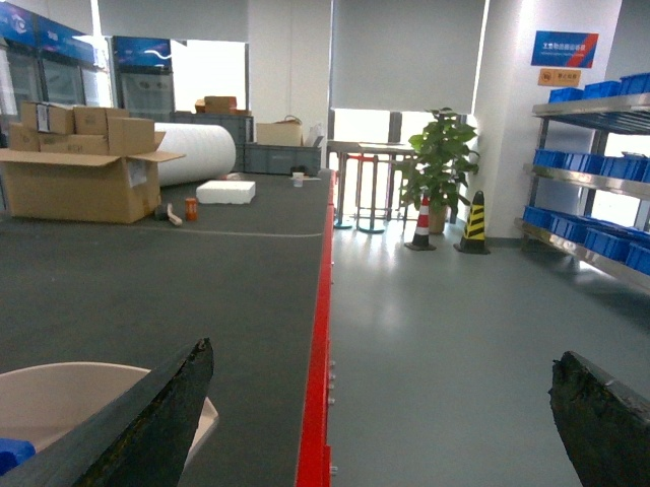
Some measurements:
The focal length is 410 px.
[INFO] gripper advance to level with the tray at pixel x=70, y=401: 15.3 cm
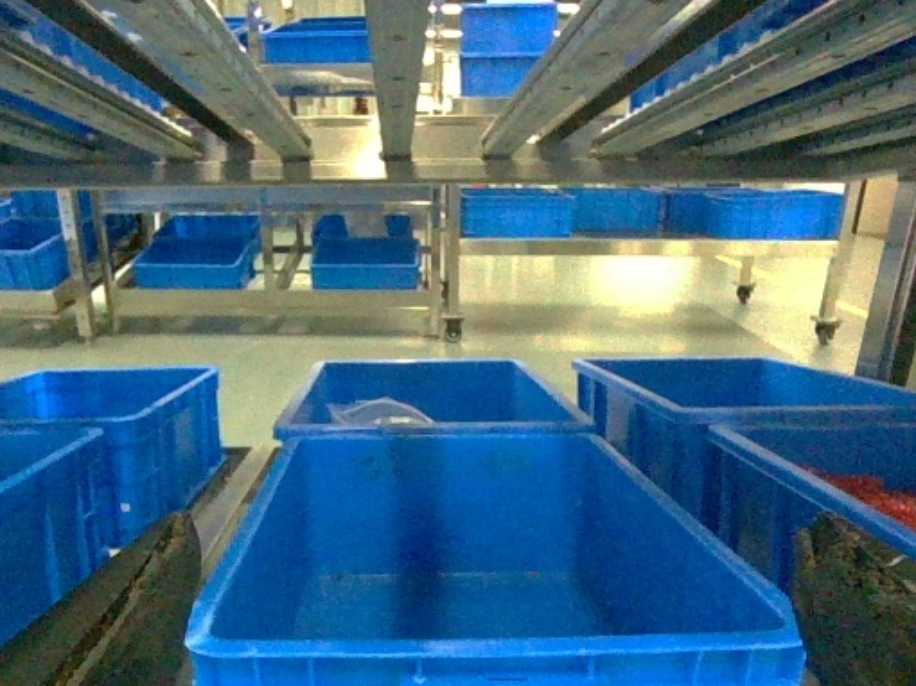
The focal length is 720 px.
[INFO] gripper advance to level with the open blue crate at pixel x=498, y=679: 15.7 cm
